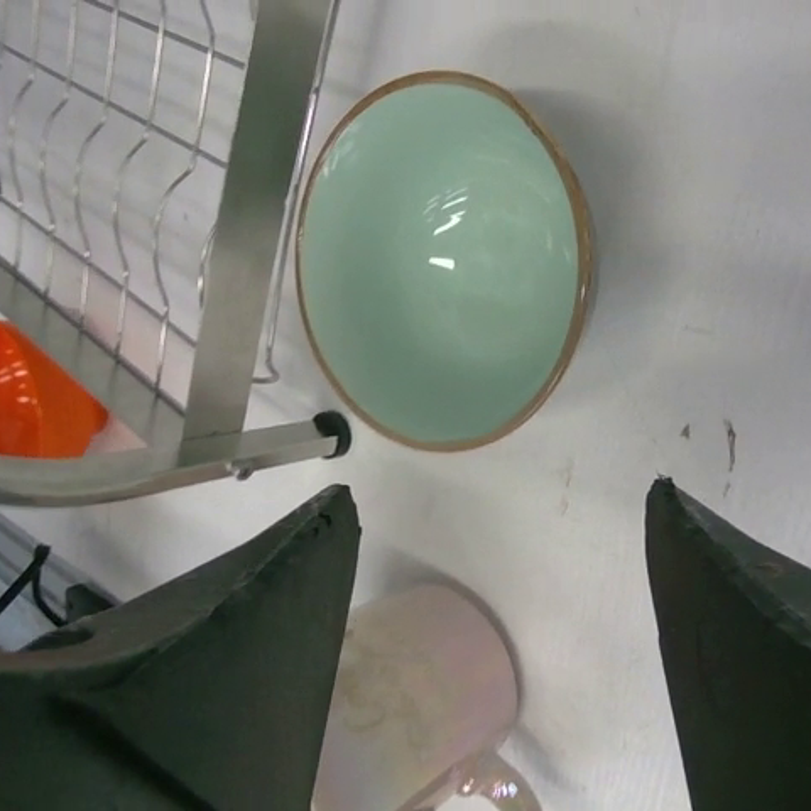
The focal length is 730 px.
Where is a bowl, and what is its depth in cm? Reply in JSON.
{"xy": [443, 227], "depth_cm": 27.7}
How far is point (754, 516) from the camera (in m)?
0.25
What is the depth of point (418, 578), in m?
0.34
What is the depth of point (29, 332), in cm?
38.0
